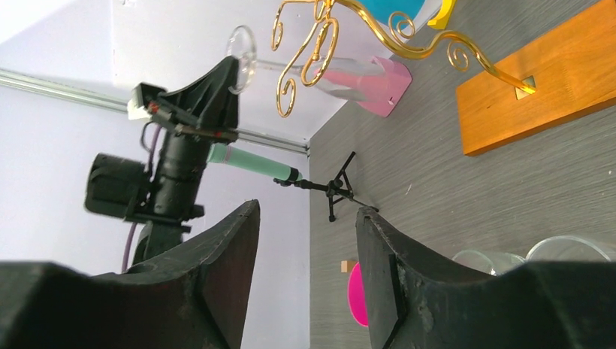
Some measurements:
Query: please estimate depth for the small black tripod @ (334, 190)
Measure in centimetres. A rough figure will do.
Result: 75cm
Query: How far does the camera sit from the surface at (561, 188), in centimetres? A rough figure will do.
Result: 38cm
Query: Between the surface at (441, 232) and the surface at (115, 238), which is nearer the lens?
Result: the surface at (441, 232)
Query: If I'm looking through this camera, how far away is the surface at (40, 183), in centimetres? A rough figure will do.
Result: 78cm
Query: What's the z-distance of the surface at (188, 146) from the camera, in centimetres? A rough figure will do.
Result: 39cm
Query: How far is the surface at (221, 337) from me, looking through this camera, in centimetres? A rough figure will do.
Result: 9cm
